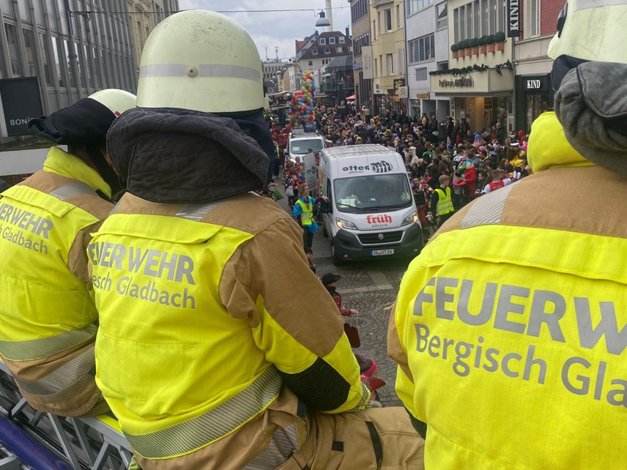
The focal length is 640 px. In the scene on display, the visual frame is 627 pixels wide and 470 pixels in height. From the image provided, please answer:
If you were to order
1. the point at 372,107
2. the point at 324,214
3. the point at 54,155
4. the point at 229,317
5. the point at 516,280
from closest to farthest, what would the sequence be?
the point at 516,280
the point at 229,317
the point at 54,155
the point at 324,214
the point at 372,107

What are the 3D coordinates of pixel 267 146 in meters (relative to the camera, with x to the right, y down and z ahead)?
(-0.18, -0.35, 2.52)

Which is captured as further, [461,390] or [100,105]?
[100,105]

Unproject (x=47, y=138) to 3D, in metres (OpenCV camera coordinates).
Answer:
(-1.45, -0.53, 3.44)

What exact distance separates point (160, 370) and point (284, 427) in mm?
449

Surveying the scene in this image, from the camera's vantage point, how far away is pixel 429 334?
4.21ft

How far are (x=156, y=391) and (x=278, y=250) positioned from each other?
2.01 ft

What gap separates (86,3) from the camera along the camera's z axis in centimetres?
2772

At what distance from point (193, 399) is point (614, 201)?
54.7 inches

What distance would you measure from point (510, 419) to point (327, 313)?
3.39ft

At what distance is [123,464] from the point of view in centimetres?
290

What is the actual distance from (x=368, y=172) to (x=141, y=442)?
11028 mm

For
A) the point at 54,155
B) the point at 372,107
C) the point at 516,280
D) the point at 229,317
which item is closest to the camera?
the point at 516,280

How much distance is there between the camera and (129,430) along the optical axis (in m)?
2.14

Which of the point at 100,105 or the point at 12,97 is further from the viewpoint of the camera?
the point at 12,97

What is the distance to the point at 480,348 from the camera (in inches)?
46.6

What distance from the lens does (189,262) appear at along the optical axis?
1986mm

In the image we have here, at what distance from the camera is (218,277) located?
197 centimetres

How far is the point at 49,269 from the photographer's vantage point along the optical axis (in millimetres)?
2835

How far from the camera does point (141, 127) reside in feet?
6.61

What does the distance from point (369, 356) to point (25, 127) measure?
11558mm

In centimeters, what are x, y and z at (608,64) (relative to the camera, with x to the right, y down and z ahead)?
(49, -28, 108)
